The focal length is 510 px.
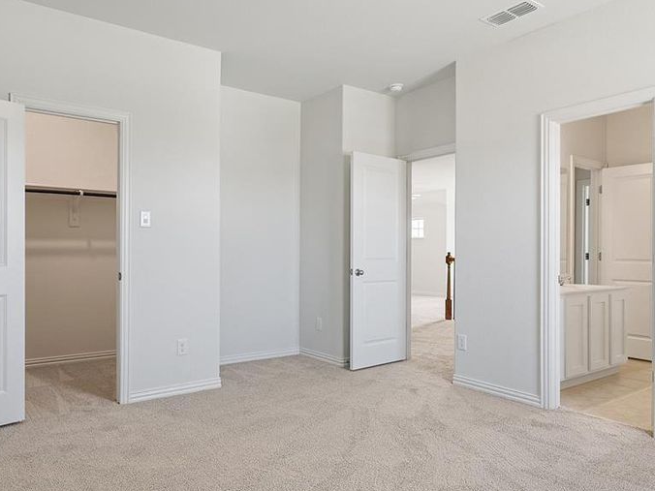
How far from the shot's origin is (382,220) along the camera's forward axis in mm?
4735

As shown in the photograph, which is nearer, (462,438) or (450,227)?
(462,438)

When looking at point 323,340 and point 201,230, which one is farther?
point 323,340

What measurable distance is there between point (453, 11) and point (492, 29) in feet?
1.37

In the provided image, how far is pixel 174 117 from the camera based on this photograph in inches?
145

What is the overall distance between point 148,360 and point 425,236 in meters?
10.1

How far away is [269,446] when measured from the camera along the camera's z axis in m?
2.68

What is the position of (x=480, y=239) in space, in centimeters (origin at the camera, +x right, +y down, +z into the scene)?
(114, -4, 389)

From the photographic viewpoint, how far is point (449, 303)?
8.10 m

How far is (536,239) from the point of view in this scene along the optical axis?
3539 millimetres

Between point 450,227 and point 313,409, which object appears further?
point 450,227

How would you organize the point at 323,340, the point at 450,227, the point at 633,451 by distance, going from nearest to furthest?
the point at 633,451 → the point at 323,340 → the point at 450,227

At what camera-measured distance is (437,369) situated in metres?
4.57

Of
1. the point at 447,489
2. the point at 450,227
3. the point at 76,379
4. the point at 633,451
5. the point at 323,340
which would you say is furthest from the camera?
the point at 450,227

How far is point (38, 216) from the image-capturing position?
444cm

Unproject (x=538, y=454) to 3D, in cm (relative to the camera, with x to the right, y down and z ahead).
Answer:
(107, 106, 265)

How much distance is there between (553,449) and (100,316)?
12.9 ft

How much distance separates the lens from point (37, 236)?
445 cm

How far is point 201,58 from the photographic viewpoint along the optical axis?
3810 mm

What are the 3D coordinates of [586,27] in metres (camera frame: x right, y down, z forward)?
(1.61, -1.36, 3.28)

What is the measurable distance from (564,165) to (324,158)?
2.40m

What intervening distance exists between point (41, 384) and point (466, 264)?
3.39 metres

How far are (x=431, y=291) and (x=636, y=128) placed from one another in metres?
7.54
